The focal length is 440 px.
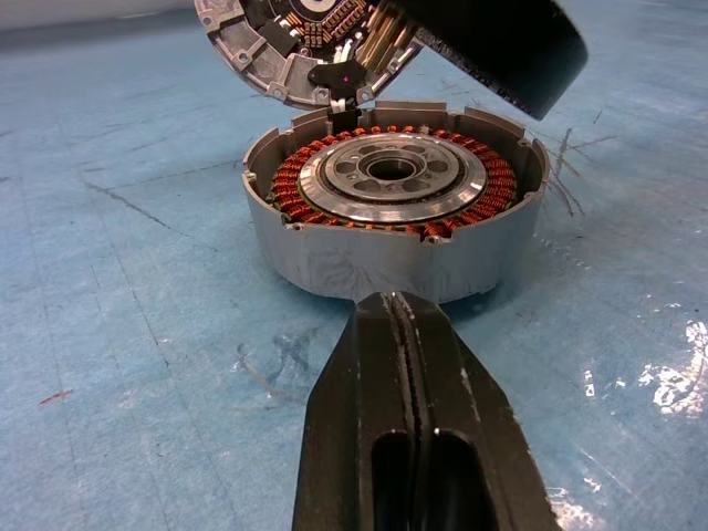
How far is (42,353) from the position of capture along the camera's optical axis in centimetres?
12.8

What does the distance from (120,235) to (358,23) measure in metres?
0.13

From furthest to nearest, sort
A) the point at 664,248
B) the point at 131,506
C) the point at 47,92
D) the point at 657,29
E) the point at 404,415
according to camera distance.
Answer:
the point at 657,29 > the point at 47,92 > the point at 664,248 > the point at 131,506 > the point at 404,415

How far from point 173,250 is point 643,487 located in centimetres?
15.9

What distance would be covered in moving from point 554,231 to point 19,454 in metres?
0.18

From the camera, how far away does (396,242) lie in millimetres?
111

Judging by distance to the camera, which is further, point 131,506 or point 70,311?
point 70,311

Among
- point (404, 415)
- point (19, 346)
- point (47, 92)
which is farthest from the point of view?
point (47, 92)

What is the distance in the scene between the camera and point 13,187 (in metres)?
0.21

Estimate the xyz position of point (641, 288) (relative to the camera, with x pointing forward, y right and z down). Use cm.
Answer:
(14.3, 9.3, 0.6)

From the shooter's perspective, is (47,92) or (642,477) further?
(47,92)

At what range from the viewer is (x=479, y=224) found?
0.373 ft

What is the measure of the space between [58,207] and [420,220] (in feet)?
0.54

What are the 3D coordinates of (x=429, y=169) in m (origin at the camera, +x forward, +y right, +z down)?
(0.145, 0.024, -0.033)

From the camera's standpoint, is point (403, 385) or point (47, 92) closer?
point (403, 385)

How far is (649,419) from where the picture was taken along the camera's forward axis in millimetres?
108

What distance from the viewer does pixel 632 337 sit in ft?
0.42

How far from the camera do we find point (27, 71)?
1.168 feet

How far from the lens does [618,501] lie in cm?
9.4

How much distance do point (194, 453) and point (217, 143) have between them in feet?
0.58

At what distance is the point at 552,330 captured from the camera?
5.13 inches

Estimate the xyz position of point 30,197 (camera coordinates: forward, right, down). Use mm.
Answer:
(199, -151, -34)
